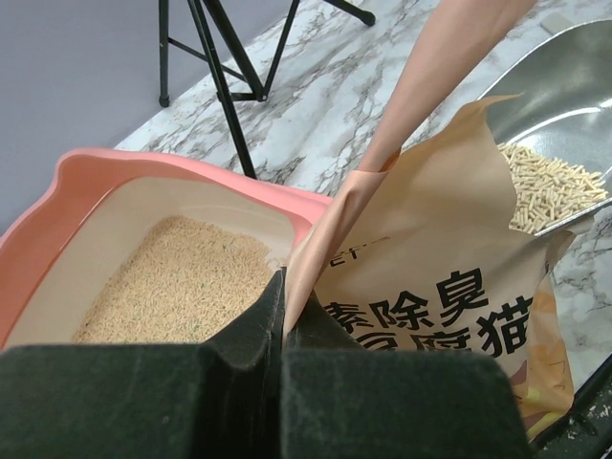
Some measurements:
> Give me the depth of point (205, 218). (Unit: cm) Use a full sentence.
Measured from the camera, point (205, 218) is 50 cm away.
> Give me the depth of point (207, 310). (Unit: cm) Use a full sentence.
Measured from the camera, point (207, 310) is 41 cm away.
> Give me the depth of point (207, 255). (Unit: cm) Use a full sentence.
Measured from the camera, point (207, 255) is 46 cm away.
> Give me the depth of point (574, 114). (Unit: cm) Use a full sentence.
Measured from the camera, point (574, 114) is 18 cm away.
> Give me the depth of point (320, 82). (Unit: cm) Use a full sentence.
Measured from the camera, point (320, 82) is 57 cm away.
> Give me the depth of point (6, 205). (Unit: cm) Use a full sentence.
Measured from the camera, point (6, 205) is 63 cm away.
